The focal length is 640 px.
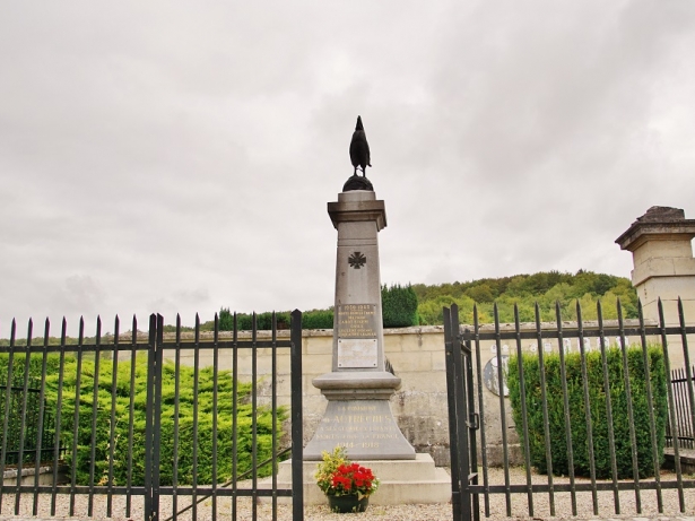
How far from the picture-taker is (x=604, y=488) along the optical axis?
471 cm

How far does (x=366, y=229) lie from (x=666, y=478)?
506cm

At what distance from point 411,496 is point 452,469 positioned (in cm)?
206

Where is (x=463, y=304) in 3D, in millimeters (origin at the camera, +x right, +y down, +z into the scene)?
(3611, 1369, 19834)

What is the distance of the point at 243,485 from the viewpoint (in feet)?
27.3

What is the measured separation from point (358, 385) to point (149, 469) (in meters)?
2.93

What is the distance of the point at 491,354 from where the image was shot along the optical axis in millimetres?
10364

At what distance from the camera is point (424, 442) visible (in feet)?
33.3

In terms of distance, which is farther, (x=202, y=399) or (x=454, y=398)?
(x=202, y=399)

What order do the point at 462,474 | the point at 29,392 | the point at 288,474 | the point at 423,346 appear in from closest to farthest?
the point at 462,474 → the point at 288,474 → the point at 29,392 → the point at 423,346

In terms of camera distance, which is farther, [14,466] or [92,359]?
[92,359]

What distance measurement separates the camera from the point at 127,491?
502 centimetres

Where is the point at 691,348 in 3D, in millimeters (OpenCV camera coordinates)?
(5180, 1330, 9605)

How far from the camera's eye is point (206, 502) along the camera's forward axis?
7135mm

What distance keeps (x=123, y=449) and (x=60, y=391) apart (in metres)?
3.27

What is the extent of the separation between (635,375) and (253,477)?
5667 mm

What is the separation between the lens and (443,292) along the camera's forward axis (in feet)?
72.6

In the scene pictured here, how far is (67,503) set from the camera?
757 centimetres

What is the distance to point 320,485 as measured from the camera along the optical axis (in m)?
6.23

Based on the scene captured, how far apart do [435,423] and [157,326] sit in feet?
20.0

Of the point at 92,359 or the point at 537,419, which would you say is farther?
the point at 92,359

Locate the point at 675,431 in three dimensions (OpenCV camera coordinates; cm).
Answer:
(240, 125, 467)

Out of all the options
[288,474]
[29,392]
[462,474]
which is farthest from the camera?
[29,392]
